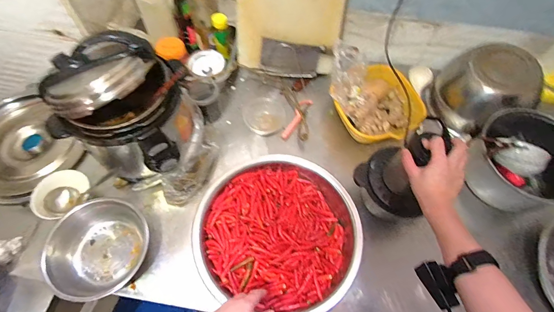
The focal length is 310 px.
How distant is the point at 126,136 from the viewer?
572 millimetres

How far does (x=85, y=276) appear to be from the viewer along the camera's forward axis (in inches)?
23.70

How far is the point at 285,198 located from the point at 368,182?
17.5 centimetres

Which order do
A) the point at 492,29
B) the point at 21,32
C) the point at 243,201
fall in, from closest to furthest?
1. the point at 243,201
2. the point at 492,29
3. the point at 21,32

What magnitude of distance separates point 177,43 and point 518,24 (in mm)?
803

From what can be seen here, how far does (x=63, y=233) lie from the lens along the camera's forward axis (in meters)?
0.605

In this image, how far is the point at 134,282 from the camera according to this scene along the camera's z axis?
0.609 metres

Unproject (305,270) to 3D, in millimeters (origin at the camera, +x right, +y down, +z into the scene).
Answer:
(53, 216, 574)

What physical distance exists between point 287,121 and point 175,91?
0.938ft

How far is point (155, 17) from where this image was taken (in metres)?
0.752

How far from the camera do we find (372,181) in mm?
640

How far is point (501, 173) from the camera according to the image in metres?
0.584

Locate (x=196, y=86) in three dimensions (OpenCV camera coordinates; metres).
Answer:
(-0.200, -0.170, 0.753)

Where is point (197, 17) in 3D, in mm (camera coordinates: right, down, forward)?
(-217, -378, 836)

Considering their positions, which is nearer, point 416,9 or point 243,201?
point 243,201

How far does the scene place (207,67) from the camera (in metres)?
0.816

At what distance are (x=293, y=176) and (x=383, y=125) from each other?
260mm

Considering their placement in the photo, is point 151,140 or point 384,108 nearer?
point 151,140

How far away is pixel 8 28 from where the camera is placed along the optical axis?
756mm

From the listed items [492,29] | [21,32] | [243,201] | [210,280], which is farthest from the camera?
[21,32]

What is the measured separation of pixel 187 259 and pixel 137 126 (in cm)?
28.7

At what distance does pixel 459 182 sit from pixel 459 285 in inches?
6.35

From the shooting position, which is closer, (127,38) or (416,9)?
(127,38)
